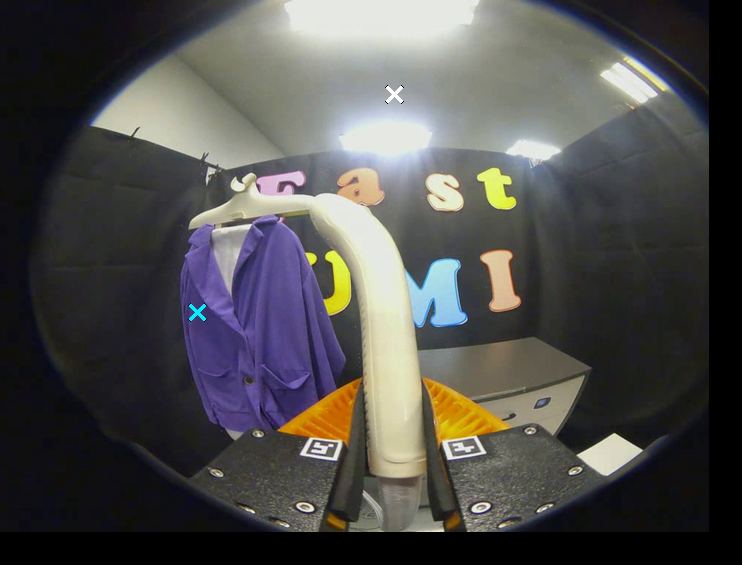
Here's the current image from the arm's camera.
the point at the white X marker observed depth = 210 centimeters
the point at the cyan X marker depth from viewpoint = 48 centimeters
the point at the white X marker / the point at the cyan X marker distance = 298 centimeters
